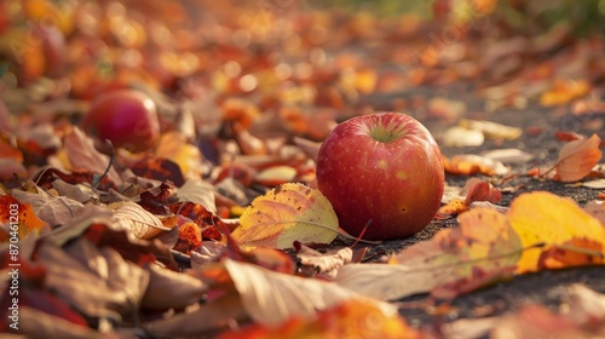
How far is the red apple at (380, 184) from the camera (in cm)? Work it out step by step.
Edges: (316, 176), (445, 176)
Actual span ≈ 7.3 cm
Span in the image = 445 - 316 = 129 px
Focal length ≈ 1540 px
Distance = focal length × actual span / span in the image = 1540 × 7.3 / 129 = 87.1 cm
